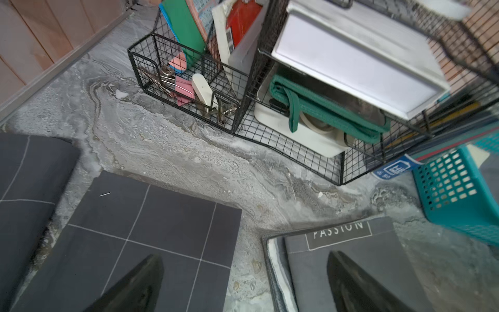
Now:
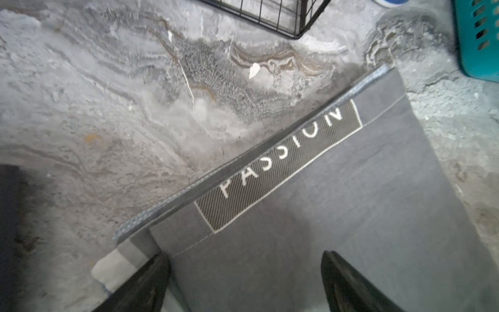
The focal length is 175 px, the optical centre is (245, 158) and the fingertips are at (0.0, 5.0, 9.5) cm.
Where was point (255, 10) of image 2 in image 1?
[322, 172]
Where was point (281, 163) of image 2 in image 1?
[335, 235]
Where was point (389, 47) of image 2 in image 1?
[383, 198]
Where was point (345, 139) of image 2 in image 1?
[364, 237]
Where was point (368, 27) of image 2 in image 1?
[371, 186]
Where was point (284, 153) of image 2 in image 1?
[337, 232]
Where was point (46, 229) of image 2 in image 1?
[240, 238]
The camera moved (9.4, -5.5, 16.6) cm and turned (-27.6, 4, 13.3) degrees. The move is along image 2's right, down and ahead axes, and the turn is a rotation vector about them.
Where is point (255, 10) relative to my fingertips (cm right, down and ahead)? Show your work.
Same point in image 1: (322, 172)
Lens distortion: small, but non-square pixels can throw off triangulation
Depth by eye ≈ 13.3 cm
Right of the camera ≈ 0.7 cm
Down from the camera ≈ -10.5 cm
Offset = (right, down, depth) − fingertips = (0.7, -10.5, 13.3) − (0.0, 5.0, 9.5) = (0.7, -15.5, 3.8) cm
Between the fingers? no
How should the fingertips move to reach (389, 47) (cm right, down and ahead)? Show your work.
Same point in image 1: (383, 198)
Lens distortion: small, but non-square pixels can throw off triangulation
Depth by eye ≈ 15.8 cm
Right of the camera ≈ 13.0 cm
Down from the camera ≈ -9.4 cm
Offset = (right, down, depth) − fingertips = (13.0, -9.4, 15.8) − (0.0, 5.0, 9.5) = (13.0, -14.4, 6.3) cm
Between the fingers? no
